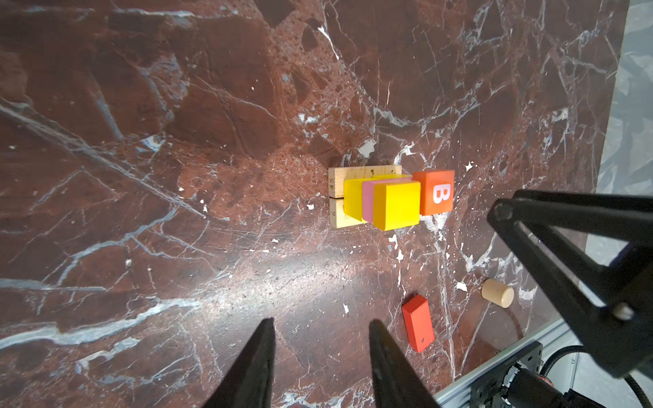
Is it true that the orange cube near <436, 199> is anywhere but the right half of the image? No.
Turn this picture through a half turn: is the orange cube near <436, 199> then on the right or left of it? Left.
